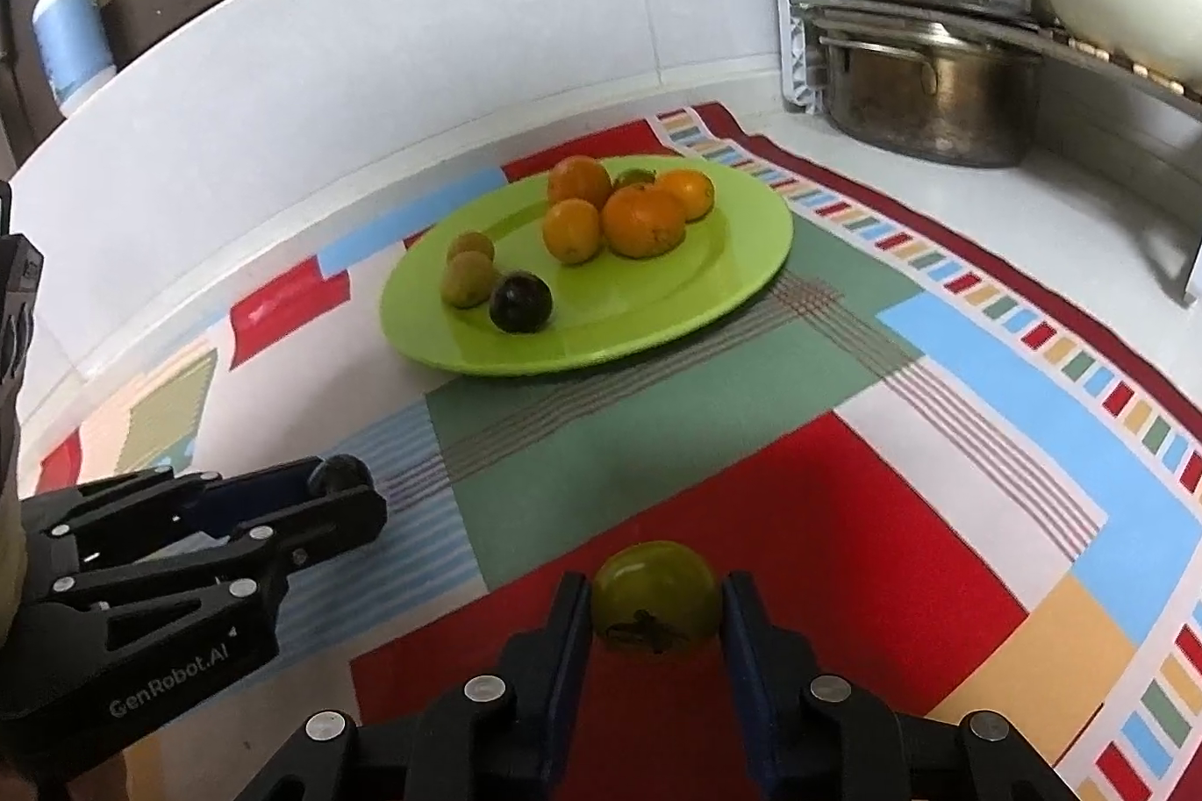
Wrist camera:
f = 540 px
Q1. how wide is the yellow-green fruit seen at (657,599), more than 10 millimetres?
A1. Yep

Q2. What's the range from the camera to the yellow-green fruit seen at (657,599), in mm?
A2. Approximately 110 millimetres

Q3. Depth of the patterned mat seen at (824,540) from the viewer, in mm?
A3. Approximately 155 millimetres

